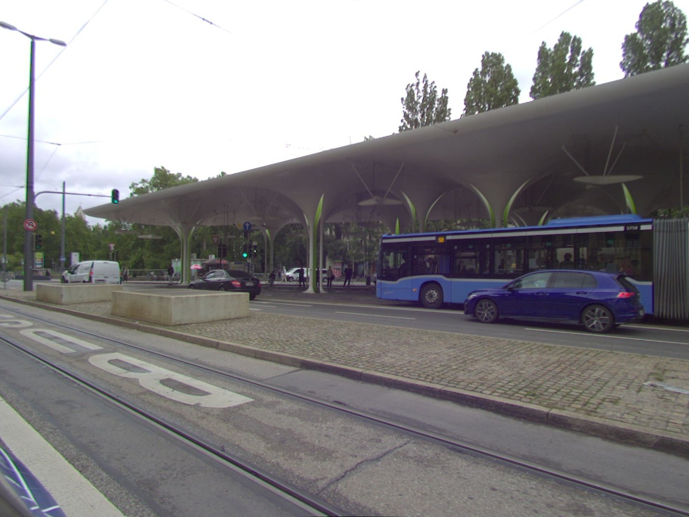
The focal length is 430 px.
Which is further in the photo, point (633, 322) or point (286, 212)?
point (286, 212)

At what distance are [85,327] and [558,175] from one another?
23.4 metres

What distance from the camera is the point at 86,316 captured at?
1254cm

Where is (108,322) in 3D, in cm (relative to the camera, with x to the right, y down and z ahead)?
(-611, 162, 1133)

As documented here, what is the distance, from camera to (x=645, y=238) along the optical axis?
11.5m

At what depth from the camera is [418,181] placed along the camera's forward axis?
23.7 metres

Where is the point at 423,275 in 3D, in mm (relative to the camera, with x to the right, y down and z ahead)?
(2997, 628, 16213)

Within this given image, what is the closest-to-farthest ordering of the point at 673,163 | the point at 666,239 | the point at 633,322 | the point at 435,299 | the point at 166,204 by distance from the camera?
1. the point at 633,322
2. the point at 666,239
3. the point at 435,299
4. the point at 673,163
5. the point at 166,204

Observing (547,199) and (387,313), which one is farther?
(547,199)

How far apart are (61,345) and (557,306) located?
34.1 ft

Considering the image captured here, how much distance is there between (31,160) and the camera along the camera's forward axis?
24583 millimetres

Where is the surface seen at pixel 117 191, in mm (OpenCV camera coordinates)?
(-14315, -4159, 27598)

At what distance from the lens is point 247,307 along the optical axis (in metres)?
11.1

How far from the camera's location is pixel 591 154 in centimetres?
1860

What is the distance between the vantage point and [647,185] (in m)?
21.5

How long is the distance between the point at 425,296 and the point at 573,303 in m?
6.65

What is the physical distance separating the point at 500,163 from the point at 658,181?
937cm

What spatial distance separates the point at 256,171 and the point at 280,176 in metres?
1.24

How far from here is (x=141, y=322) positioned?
34.1 feet

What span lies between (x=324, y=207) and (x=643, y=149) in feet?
52.8

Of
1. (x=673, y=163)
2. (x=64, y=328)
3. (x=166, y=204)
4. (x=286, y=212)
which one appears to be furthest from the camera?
(x=286, y=212)

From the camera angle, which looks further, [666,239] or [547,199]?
[547,199]

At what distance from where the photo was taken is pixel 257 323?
981 centimetres
